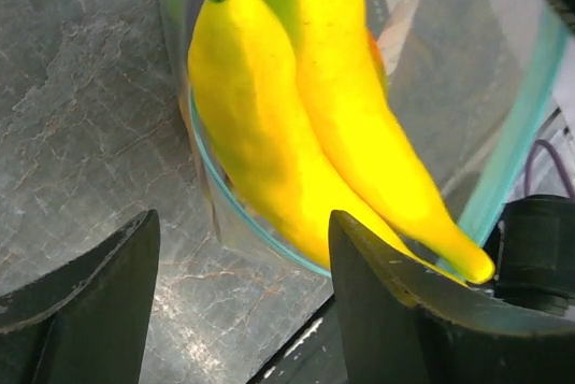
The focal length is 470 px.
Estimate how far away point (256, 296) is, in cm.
35.2
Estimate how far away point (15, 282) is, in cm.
27.3
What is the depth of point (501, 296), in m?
0.36
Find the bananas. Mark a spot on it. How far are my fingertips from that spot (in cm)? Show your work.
Where the fingertips would meet: at (244, 222), depth ≈ 14.9 cm
Bananas: at (291, 110), depth ≈ 14.2 cm
Forward = object depth - fingertip depth = 14.2 - 14.9 = -0.7 cm
Right of the fingertips ≈ 1.5 cm
Down from the fingertips ≈ -3.5 cm
Straight-line distance = sqrt(forward^2 + right^2 + down^2) = sqrt((-0.7)^2 + 1.5^2 + (-3.5)^2) = 3.9 cm
